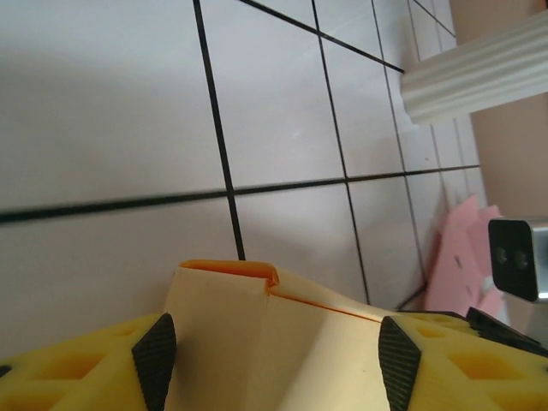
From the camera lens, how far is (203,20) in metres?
0.153

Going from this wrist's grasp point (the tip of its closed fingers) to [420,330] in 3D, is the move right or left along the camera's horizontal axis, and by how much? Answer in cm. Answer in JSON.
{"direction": "right", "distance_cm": 3.3}

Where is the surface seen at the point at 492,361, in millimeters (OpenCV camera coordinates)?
(45, 31, 68)

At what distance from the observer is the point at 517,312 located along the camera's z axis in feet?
1.669

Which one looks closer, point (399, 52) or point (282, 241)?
point (282, 241)

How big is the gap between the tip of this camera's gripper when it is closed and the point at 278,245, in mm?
77

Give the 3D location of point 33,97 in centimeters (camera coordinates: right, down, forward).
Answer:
(-7.2, -3.3, 10.1)

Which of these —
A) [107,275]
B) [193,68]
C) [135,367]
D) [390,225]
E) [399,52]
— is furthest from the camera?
[399,52]

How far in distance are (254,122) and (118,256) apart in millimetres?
92

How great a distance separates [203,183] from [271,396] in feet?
0.279

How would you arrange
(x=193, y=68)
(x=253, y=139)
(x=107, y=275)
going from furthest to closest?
(x=253, y=139)
(x=193, y=68)
(x=107, y=275)

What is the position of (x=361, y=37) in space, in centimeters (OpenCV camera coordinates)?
(7.2, -13.7, 27.2)

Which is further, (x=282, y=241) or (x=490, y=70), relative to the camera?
(x=490, y=70)

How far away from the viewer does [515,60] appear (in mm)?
256

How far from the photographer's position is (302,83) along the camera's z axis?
20.3 centimetres

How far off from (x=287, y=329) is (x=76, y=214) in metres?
0.074

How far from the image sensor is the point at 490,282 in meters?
0.450

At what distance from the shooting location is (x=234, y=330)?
88mm

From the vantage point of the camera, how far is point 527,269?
6.67 inches

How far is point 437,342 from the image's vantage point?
73mm

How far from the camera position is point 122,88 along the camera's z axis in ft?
0.399

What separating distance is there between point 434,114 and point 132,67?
10.91 inches

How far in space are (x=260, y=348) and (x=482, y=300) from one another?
41.7 cm

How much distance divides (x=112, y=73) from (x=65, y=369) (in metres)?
0.097

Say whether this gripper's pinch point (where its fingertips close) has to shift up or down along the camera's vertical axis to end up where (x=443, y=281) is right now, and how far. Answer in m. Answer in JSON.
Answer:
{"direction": "down", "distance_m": 0.035}

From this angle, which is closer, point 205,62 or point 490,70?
point 205,62

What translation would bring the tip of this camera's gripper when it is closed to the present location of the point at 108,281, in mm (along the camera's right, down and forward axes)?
(-55, -10, 16)
